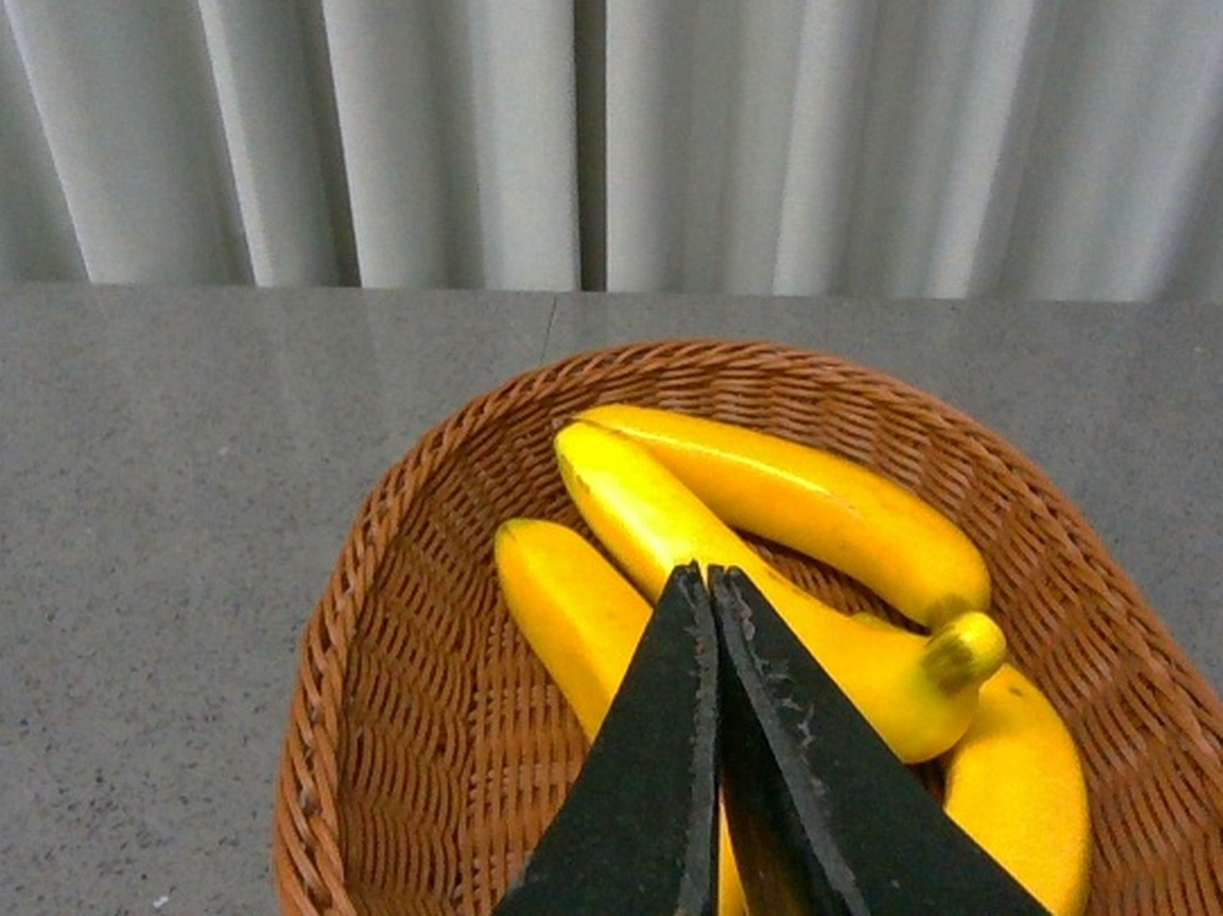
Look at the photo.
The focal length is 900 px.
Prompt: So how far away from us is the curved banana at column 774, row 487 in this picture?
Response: 36.5 centimetres.

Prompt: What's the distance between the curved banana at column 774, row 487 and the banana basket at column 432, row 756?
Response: 16.5 centimetres.

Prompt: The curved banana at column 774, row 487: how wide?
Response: 4.0 centimetres.

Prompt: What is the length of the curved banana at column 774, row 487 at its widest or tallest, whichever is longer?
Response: 16.2 centimetres.

